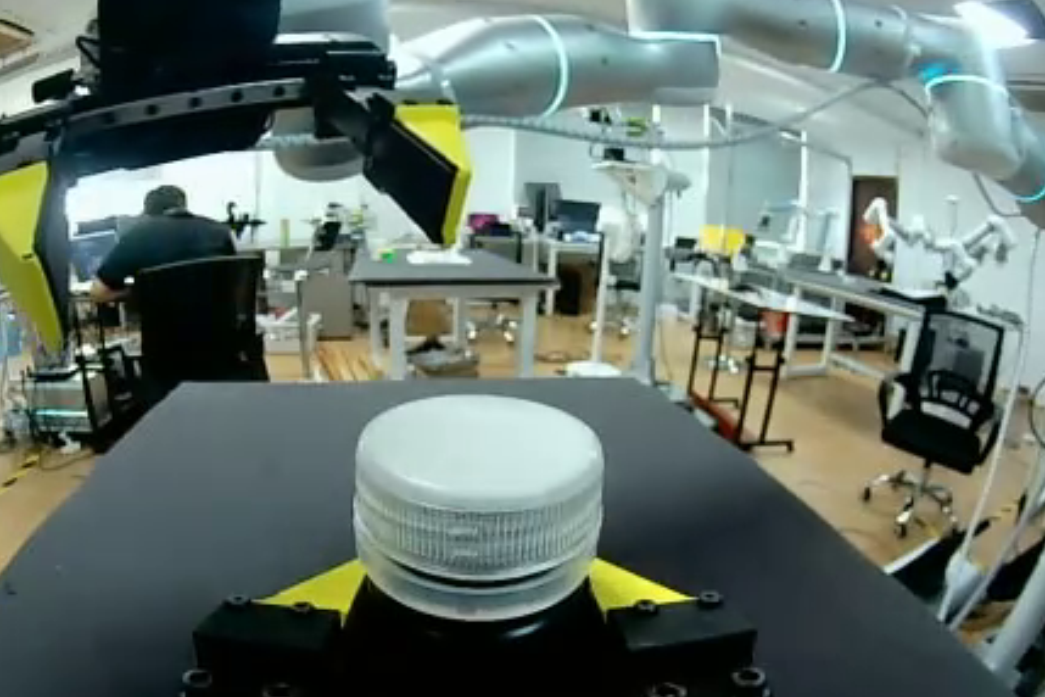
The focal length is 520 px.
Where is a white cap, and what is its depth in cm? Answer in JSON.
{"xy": [476, 486], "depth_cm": 7.8}
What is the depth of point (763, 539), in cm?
36.3
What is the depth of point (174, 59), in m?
0.132
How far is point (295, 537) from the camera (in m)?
0.366
